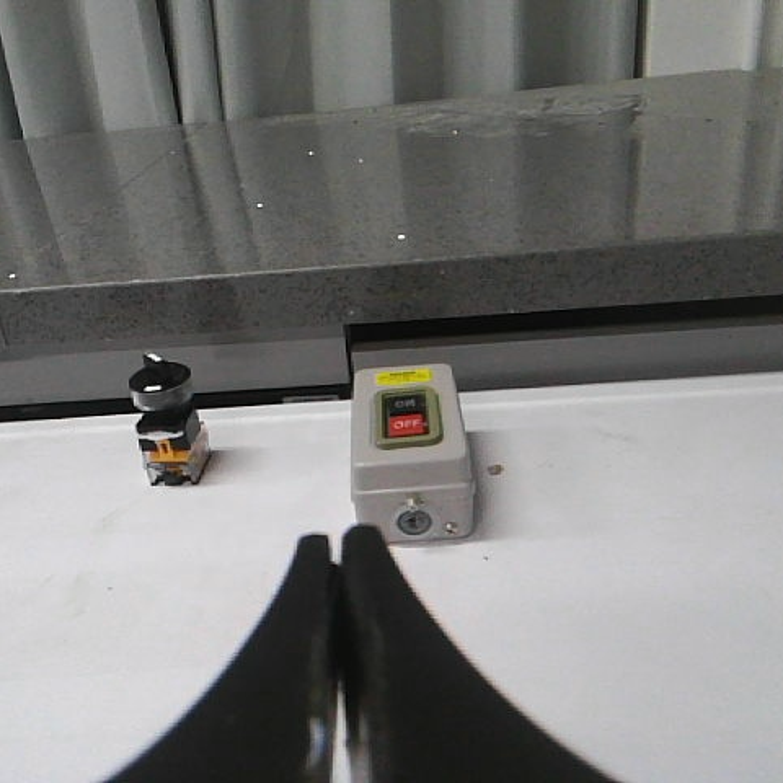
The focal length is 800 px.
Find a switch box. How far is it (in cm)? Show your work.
Pixel: (411, 460)
Endpoints: (353, 458), (467, 450)
Span in pixels = √((467 - 353)² + (458 - 450)²) = 114 px
Actual span ≈ 5.4 cm
Depth = focal length × actual span / span in pixels = 800 × 5.4 / 114 = 37.9 cm
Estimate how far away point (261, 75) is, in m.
1.053
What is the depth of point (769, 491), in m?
0.403
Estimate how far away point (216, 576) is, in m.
0.392
